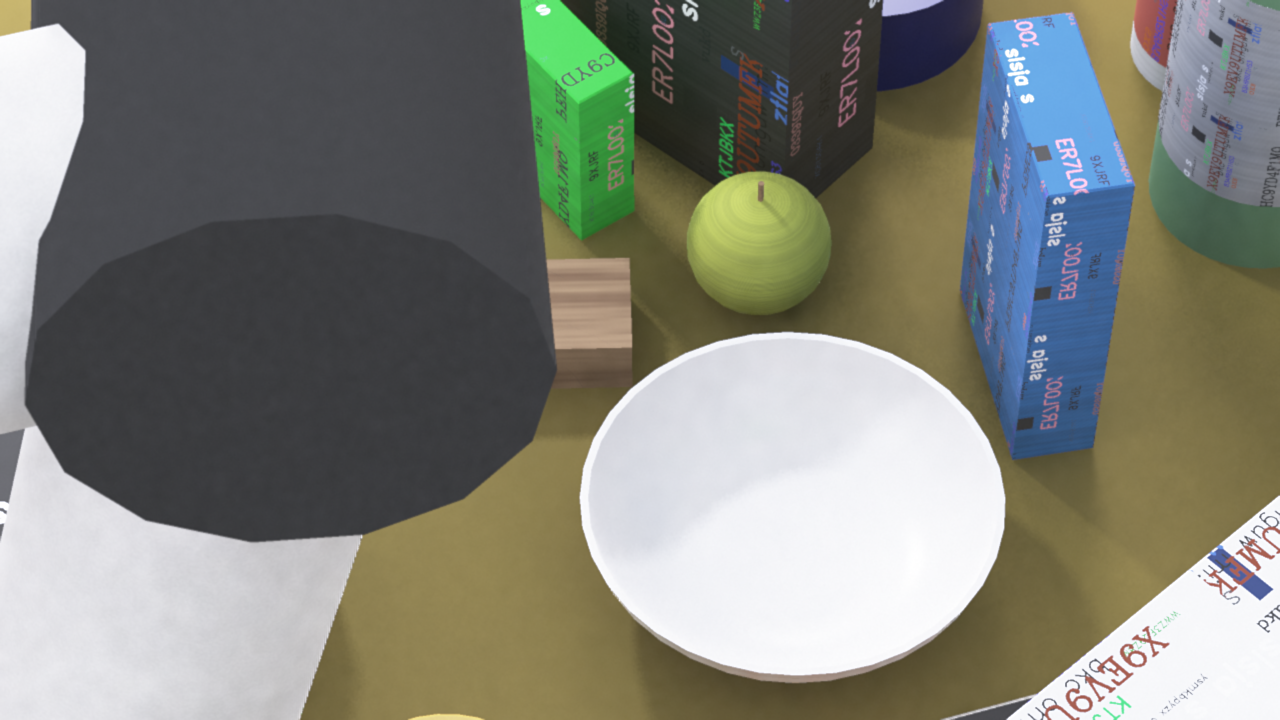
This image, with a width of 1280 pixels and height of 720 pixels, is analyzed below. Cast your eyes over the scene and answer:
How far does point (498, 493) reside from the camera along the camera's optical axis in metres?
1.485

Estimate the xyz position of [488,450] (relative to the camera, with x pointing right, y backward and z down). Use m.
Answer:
(-0.031, -0.757, 0.019)

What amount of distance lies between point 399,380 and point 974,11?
0.922 m

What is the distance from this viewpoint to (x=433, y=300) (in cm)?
71.7

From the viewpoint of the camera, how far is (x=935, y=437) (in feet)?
4.828

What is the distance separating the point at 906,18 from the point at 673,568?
0.936ft

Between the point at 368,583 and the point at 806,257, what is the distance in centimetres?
22.6

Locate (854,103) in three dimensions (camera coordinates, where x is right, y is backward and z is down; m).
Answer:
(0.091, -1.560, -0.109)

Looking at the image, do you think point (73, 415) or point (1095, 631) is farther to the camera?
point (1095, 631)

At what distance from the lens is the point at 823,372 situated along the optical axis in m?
1.489

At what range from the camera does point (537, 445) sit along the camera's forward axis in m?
1.500

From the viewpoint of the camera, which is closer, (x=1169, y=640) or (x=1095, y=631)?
(x=1169, y=640)

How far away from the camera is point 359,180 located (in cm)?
70.3

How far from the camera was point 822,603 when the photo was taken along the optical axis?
144.6 cm

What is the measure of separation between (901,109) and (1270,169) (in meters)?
0.182

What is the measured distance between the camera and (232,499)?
2.499 ft

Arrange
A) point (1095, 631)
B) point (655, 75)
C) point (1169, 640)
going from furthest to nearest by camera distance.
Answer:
point (655, 75) > point (1095, 631) > point (1169, 640)
